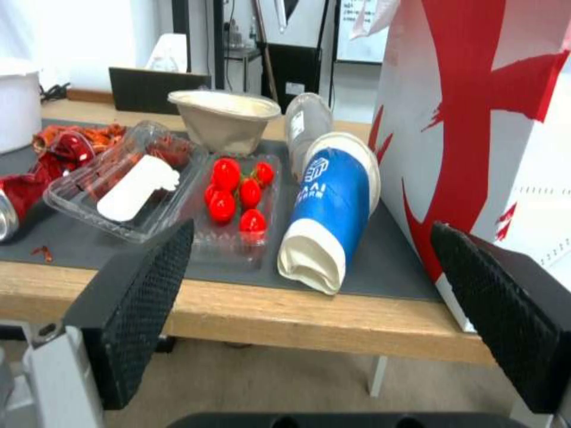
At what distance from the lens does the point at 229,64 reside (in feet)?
5.564

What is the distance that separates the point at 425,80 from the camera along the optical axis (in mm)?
280

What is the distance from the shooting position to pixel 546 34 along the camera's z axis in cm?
17.3

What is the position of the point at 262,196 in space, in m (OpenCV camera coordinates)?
(-0.034, -0.019, 0.396)

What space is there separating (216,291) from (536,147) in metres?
0.249

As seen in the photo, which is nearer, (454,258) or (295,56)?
(454,258)

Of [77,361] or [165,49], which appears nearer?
[77,361]

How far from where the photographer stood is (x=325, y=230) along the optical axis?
0.247 meters

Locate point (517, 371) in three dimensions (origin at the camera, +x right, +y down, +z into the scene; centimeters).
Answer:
(6.4, 3.2, 7.9)

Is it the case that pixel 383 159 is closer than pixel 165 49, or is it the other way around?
pixel 383 159

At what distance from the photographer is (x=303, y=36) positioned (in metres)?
2.348

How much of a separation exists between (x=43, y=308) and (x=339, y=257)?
25.7 cm

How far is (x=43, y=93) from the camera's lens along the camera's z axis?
28.45 inches

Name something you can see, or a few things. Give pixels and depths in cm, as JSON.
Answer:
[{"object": "paper cup", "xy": [333, 208], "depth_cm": 26.1}]

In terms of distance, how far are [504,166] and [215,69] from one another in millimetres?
1362

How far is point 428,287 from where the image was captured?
0.278 metres

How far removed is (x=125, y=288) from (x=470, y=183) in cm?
24.3

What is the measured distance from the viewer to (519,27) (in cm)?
18.8
